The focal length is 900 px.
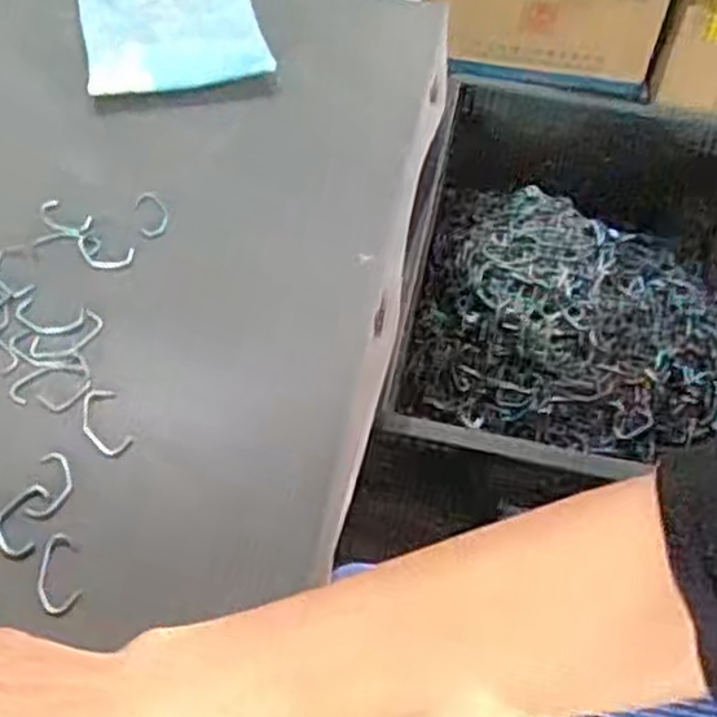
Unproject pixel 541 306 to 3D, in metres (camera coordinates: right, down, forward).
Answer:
(0.123, -0.035, 0.608)

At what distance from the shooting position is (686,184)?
2.354 feet

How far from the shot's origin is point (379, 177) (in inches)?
24.22

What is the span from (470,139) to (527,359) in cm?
20.1

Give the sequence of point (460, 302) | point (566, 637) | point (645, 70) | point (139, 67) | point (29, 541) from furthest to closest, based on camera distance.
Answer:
point (645, 70)
point (460, 302)
point (139, 67)
point (29, 541)
point (566, 637)

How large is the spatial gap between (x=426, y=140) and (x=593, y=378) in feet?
0.653

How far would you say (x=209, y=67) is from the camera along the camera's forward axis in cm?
57.6

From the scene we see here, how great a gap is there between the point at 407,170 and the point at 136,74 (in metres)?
0.191

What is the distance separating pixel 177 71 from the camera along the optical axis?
1.878ft

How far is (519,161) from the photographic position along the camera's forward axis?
0.713m

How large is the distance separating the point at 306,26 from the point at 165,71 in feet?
0.347

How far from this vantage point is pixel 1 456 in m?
0.409

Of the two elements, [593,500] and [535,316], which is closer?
[593,500]

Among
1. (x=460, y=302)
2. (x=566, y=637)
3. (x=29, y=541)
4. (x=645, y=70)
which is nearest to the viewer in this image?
(x=566, y=637)

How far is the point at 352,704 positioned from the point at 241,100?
41.1 cm

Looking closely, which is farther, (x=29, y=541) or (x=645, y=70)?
(x=645, y=70)

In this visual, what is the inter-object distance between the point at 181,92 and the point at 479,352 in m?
0.262

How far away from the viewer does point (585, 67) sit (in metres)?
1.744

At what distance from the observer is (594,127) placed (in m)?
0.708

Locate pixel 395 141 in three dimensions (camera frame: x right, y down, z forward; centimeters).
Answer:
(2.6, -15.0, 62.0)

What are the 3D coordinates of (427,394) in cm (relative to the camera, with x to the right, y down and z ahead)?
(4.8, 2.5, 63.3)

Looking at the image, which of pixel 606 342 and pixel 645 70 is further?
pixel 645 70

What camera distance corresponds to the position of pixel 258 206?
0.586 meters
